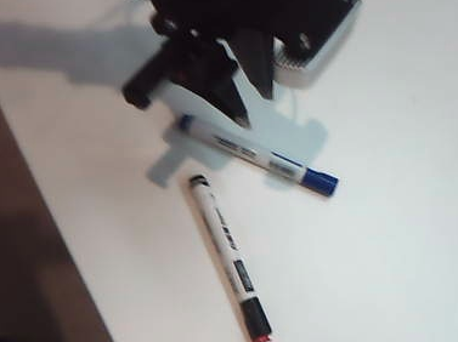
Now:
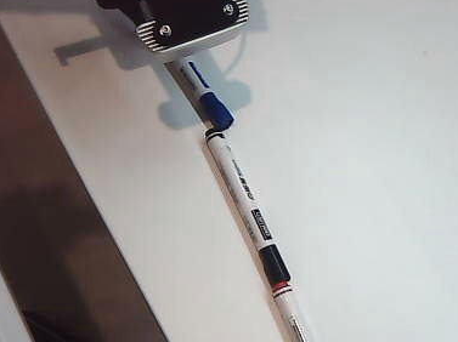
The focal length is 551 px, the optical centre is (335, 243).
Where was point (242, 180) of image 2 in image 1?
[225, 229]
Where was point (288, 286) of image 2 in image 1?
[269, 341]
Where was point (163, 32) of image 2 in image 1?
moved
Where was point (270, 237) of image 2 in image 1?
[252, 289]
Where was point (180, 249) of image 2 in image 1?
[157, 300]
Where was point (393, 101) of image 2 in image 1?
[380, 146]
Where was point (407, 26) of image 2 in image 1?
[396, 70]
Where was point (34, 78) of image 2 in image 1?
[10, 117]
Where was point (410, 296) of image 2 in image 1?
out of view
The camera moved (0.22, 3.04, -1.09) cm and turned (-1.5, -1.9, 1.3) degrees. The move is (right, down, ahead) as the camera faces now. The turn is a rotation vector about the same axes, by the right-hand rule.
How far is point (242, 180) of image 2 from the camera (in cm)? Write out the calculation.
Same point in image 1: (225, 229)
Lens distortion: small
Without the rotation = (225, 229) rotated by (1.5, 1.9, -1.3) degrees = (243, 217)
Shift in y = 217 - 180 = 37 px
Pixels from centre = 217 - 243 = -26 px
Depth = (focal length · move down - pixels from centre · move ahead) / shift = (551 · 3.04 - (-26) · (-1.09)) / 37 = (1675.04 - 28.34) / 37 = 1646.7 / 37 = 44.5 cm
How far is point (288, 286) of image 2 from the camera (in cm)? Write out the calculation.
Same point in image 1: (269, 341)
Lens distortion: small
Without the rotation = (269, 341) rotated by (1.5, 1.9, -1.3) degrees = (290, 327)
Shift in y = 327 - 286 = 41 px
Pixels from centre = 327 - 243 = 84 px
Depth = (focal length · move down - pixels from centre · move ahead) / shift = (551 · 3.04 - 84 · (-1.09)) / 41 = (1675.04 - (-91.56)) / 41 = 1766.6 / 41 = 43.1 cm
